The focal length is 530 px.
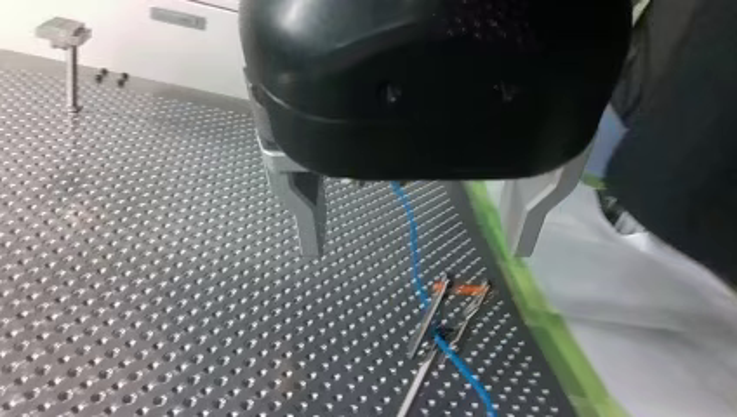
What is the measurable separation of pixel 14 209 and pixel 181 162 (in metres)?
0.193

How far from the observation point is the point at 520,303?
60.0cm

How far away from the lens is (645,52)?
1.218m

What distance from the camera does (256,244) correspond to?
55.5 centimetres

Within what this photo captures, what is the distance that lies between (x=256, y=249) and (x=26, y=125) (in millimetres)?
325

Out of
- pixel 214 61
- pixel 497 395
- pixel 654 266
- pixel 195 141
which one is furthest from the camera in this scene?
pixel 214 61

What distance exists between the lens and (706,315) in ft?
2.338

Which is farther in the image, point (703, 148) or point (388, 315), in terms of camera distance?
point (703, 148)

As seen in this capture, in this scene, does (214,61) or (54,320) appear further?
(214,61)

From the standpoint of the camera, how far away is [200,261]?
0.506 meters

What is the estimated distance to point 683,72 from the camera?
852mm

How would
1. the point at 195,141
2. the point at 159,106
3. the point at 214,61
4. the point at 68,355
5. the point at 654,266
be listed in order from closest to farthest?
the point at 68,355, the point at 195,141, the point at 159,106, the point at 654,266, the point at 214,61

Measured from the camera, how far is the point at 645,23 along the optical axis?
4.024 feet

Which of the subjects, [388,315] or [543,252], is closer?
[388,315]

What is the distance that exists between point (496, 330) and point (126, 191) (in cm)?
41.7

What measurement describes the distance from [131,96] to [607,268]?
72.1 centimetres

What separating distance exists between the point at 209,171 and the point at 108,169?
11.0cm

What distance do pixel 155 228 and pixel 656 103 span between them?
2.694ft

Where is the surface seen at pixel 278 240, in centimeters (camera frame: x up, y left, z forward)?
(-1.7, 10.3, 57.0)

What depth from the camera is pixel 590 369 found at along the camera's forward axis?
538 millimetres

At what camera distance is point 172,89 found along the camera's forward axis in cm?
82.0

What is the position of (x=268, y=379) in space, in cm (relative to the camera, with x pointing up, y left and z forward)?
(-12.1, 8.3, 41.4)

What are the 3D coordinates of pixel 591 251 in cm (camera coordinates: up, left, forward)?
(-3.9, -32.3, 78.7)
